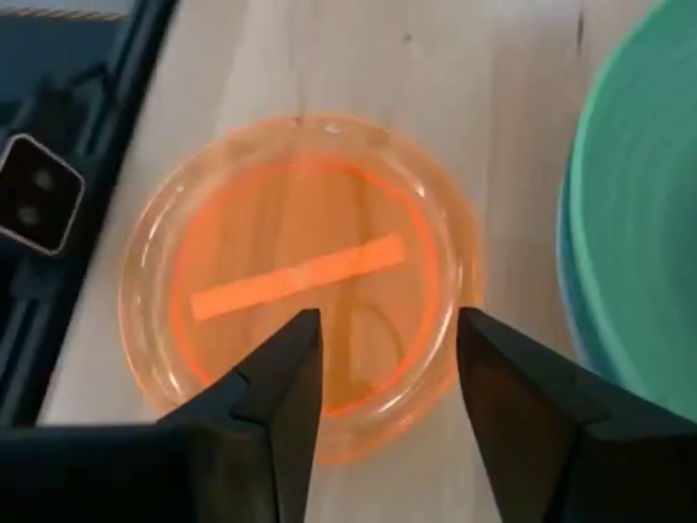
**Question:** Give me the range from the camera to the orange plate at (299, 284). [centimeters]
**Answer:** Approximately 20.6 cm.

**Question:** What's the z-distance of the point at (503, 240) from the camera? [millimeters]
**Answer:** That's 203 mm.

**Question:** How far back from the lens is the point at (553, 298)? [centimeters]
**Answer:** The camera is 19.2 cm from the point at (553, 298).

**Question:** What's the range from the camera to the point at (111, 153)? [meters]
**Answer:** 0.240 m from the camera.

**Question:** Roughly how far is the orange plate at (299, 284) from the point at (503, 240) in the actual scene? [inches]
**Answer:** Somewhere around 3.5 in.

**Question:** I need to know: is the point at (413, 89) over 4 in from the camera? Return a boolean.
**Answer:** True

